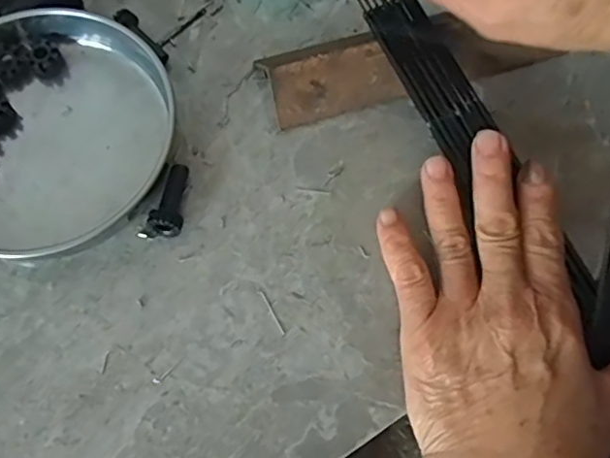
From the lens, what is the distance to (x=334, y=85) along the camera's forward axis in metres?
0.329

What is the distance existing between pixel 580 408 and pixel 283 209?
0.164m

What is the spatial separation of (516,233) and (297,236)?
107 mm

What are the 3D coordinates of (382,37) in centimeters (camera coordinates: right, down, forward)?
(4.2, -10.5, 32.4)

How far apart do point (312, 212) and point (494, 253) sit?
0.303ft

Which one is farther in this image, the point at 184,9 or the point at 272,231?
the point at 184,9

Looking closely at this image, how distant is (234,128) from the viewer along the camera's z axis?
1.090 feet

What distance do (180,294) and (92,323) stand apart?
0.045m

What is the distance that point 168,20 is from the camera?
0.355 meters

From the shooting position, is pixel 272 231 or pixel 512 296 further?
pixel 272 231

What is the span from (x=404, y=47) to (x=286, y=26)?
0.079 metres

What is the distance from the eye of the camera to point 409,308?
0.286m

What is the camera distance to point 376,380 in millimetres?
290

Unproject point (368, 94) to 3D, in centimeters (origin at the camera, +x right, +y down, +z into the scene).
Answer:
(3.5, -7.6, 33.6)

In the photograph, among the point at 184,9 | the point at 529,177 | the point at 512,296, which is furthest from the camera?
the point at 184,9

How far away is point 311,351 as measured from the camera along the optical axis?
292 mm

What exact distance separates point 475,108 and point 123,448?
0.244 metres

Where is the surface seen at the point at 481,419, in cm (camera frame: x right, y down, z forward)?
(7.4, 8.0, 25.6)

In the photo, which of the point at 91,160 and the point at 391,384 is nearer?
the point at 391,384

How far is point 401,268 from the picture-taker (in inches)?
11.51

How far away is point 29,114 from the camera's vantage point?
0.332 metres

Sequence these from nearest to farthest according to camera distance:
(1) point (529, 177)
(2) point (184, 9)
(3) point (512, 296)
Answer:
(3) point (512, 296) → (1) point (529, 177) → (2) point (184, 9)

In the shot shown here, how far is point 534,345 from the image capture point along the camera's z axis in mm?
261
